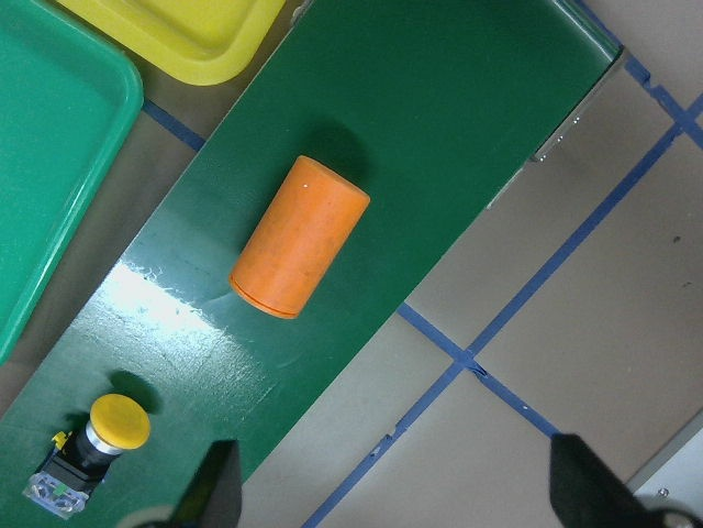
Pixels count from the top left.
If you edit the photo so the yellow button at pixel (118, 418) and the orange cylinder at pixel (311, 217) trade places, would the orange cylinder at pixel (311, 217) then be on the right or left of the yellow button at pixel (118, 418)? -> Left
If the image were flipped top-to-bottom, would the yellow button at pixel (118, 418) lie to the right or left of the orange cylinder at pixel (311, 217)? -> Left
Moving your eyes downward from the top of the picture, which do you hit first: the yellow button at pixel (118, 418) or the orange cylinder at pixel (311, 217)? -> The orange cylinder
